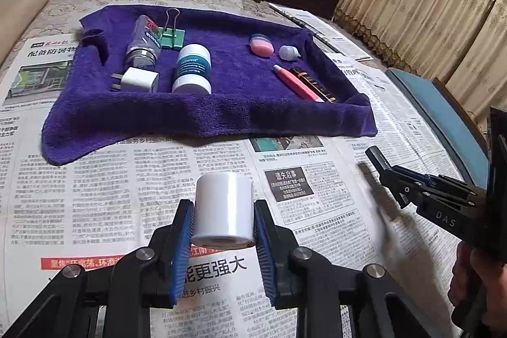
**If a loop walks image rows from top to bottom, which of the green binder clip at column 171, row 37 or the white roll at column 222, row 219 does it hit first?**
the green binder clip

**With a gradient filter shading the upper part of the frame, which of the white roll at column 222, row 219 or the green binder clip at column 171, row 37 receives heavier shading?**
the green binder clip

